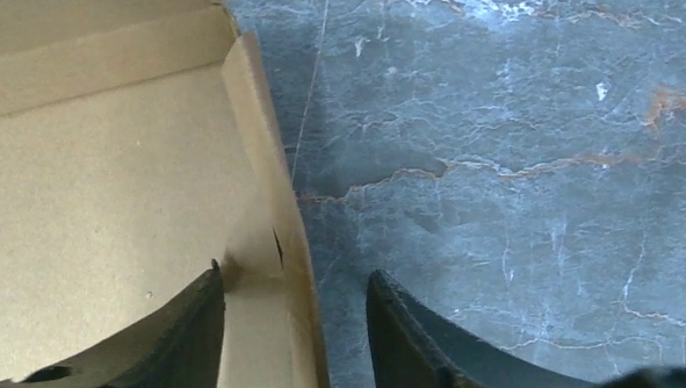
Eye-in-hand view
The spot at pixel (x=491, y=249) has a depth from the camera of 15.7 centimetres.
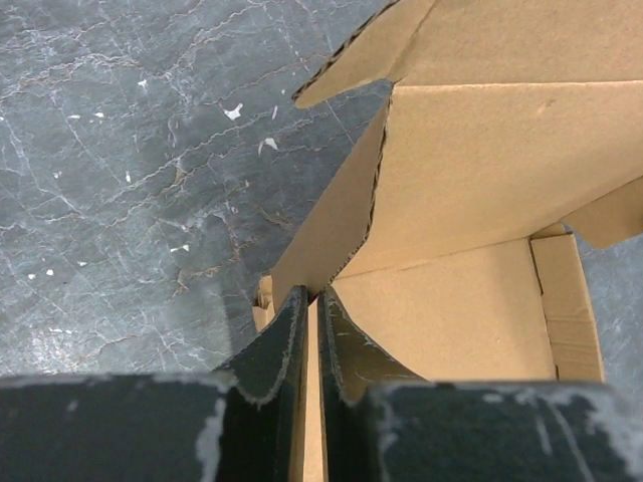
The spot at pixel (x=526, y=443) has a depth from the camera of 3.0 centimetres.
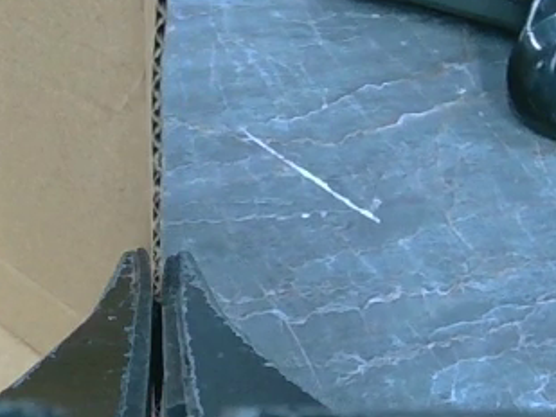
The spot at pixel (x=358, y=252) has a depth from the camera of 29.4 centimetres.
